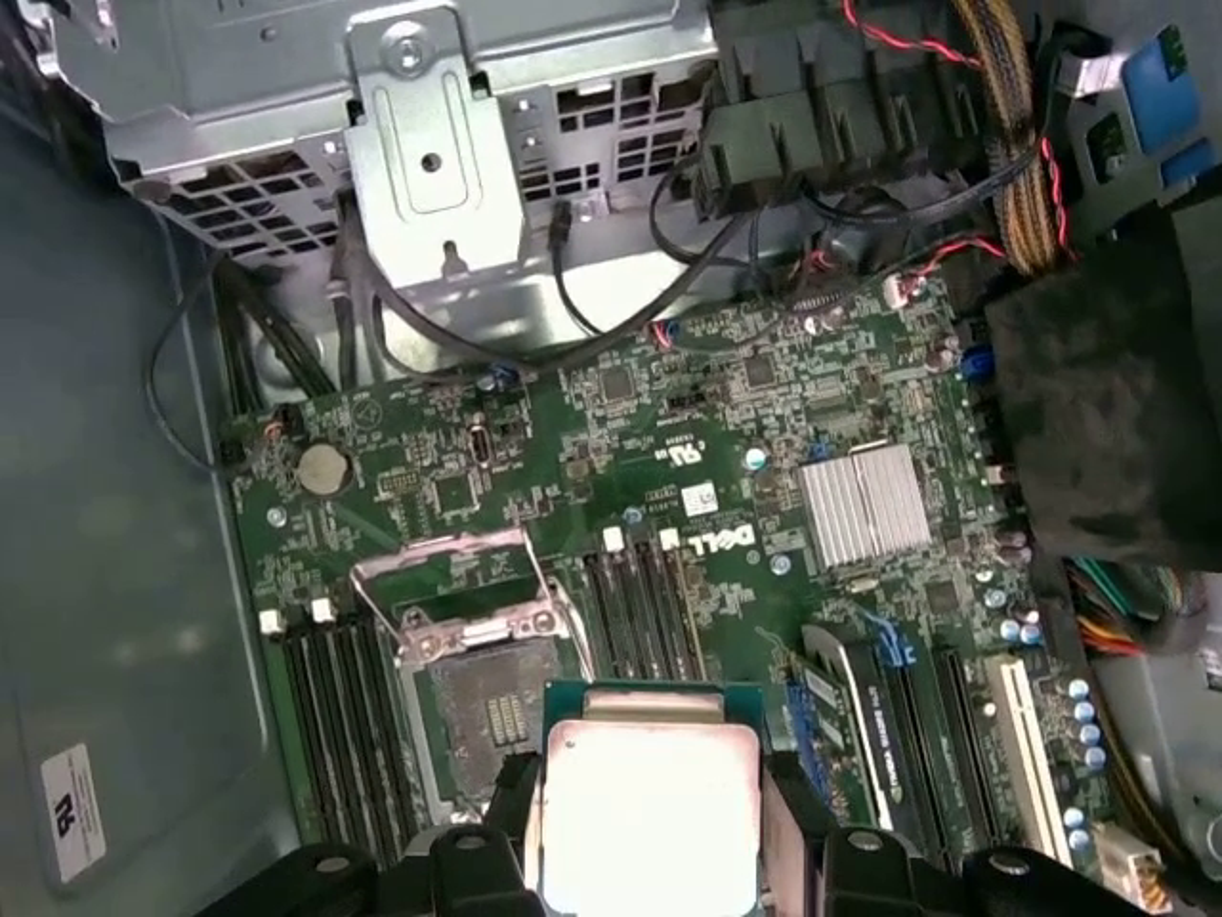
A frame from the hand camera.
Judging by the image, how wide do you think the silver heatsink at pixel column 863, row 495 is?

My estimate is 1.7 inches.

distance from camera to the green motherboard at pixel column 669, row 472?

About 12.1 inches from the camera.

